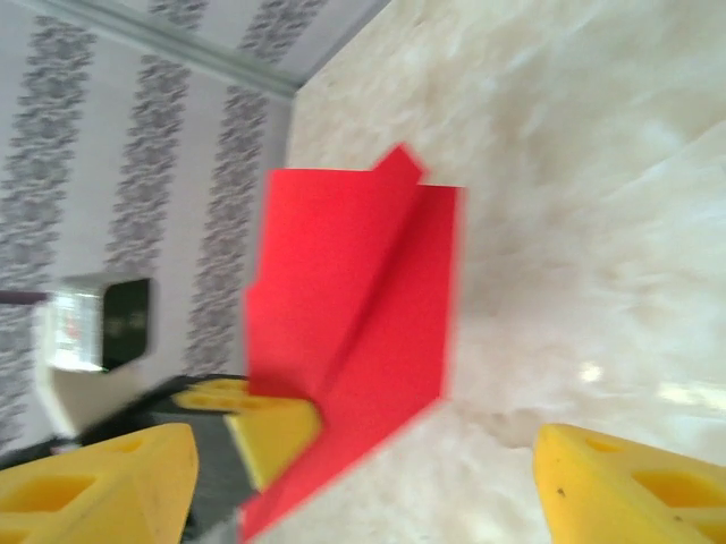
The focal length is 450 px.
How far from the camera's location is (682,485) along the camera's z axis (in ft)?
0.230

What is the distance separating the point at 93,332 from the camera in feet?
0.586

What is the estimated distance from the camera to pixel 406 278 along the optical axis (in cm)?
18.7

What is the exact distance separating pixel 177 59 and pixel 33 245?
357 millimetres

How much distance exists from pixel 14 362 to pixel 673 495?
75.8 centimetres

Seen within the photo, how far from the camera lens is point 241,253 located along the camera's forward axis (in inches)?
29.45

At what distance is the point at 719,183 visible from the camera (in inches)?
8.08

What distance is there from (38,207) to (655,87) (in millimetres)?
723

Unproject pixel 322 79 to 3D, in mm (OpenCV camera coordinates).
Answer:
(-61, -292, 659)

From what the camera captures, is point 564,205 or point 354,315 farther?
point 564,205

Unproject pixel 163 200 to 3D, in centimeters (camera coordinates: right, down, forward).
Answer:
(-31.5, -12.1, 70.0)

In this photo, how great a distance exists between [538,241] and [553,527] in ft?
0.740

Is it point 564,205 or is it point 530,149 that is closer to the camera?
point 564,205

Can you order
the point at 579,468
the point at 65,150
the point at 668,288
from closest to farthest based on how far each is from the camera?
1. the point at 579,468
2. the point at 668,288
3. the point at 65,150

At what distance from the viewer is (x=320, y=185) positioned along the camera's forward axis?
0.623ft

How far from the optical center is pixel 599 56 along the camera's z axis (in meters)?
0.268

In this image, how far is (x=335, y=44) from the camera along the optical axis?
26.11 inches
